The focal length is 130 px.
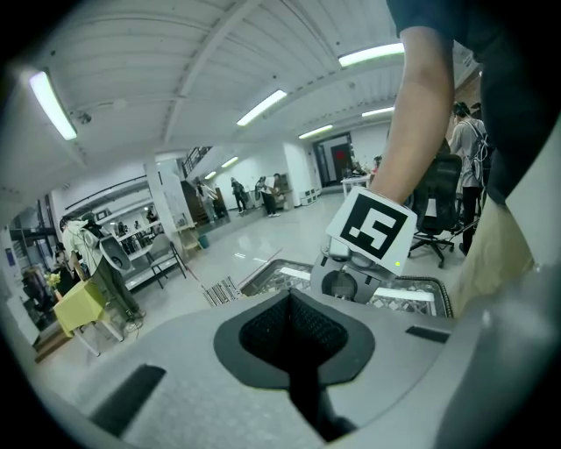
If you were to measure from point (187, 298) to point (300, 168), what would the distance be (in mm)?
4992

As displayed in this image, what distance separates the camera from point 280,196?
465.2 centimetres

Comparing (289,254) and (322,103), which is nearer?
(289,254)

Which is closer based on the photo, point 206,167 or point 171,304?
point 171,304

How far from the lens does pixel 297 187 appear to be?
184.27 inches

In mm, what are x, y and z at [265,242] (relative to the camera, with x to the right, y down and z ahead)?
(-389, 337, 2491)

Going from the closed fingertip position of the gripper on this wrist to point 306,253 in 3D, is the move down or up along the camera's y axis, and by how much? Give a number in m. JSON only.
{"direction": "down", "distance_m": 0.352}

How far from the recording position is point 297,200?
472.0cm

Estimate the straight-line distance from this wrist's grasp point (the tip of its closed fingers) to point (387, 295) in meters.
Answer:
0.34

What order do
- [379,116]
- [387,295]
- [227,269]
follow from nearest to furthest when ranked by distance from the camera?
[387,295] < [227,269] < [379,116]

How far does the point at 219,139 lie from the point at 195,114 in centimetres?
128.7

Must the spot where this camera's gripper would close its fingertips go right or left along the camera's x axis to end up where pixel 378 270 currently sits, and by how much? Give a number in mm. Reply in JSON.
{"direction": "right", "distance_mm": 102}

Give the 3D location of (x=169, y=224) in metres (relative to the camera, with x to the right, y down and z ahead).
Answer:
(-2.407, 0.002, 2.242)

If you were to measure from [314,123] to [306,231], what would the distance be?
3795 millimetres

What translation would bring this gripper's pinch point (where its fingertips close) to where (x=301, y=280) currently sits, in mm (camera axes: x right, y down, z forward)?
(46, 142, 336)

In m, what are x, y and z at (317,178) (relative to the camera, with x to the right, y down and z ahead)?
(1.512, -2.189, 5.976)

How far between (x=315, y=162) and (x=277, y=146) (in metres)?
2.32

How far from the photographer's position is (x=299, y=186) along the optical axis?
476.3cm

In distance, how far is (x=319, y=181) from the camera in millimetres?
6088

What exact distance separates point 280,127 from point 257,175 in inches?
75.78

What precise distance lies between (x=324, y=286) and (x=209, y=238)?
360.5 centimetres

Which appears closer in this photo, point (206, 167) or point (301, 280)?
point (301, 280)

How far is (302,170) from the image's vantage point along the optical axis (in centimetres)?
494.5

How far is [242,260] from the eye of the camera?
6.620 ft

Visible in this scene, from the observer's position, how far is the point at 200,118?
6.838 feet

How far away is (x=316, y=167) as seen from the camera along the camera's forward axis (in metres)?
5.79

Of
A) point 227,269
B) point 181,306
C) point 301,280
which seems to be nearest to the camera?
point 301,280
